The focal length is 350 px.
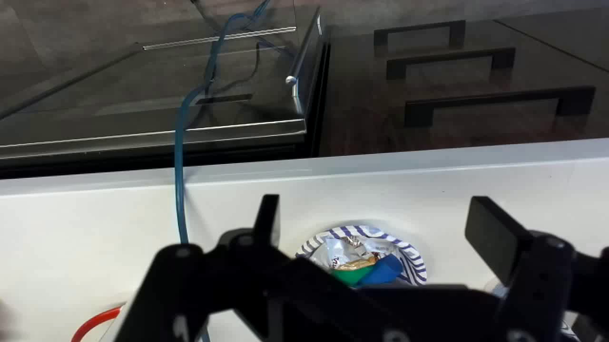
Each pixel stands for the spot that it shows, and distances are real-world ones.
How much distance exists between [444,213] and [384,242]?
7.7cm

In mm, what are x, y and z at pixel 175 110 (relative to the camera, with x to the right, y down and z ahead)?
(-174, -82, 462)

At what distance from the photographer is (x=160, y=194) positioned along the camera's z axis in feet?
1.310

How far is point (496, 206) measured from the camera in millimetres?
144

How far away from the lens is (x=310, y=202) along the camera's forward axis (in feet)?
1.270

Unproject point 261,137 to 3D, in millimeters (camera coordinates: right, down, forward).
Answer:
(-53, -40, 408)

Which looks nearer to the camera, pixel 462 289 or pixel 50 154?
pixel 462 289

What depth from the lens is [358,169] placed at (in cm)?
36.7

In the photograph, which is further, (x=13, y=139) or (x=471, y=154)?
(x=13, y=139)

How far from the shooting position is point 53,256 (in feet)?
1.562

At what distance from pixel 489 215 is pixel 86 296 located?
1.892 ft

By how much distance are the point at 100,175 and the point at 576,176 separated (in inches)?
20.35

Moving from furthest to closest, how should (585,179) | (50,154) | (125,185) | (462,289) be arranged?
1. (50,154)
2. (125,185)
3. (585,179)
4. (462,289)

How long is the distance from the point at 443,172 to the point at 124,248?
1.315 feet

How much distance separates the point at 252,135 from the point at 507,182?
277mm

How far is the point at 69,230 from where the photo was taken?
445 millimetres

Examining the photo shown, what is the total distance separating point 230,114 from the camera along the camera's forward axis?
0.424 metres

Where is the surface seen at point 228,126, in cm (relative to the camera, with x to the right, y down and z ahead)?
(-9.2, -5.4, 40.5)

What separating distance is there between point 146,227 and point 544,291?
430mm

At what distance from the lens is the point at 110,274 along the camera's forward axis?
0.485 m

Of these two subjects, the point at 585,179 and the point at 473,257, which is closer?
the point at 585,179

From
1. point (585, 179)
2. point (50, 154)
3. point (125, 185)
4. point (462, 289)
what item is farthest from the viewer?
point (50, 154)

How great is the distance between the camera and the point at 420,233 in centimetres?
39.7
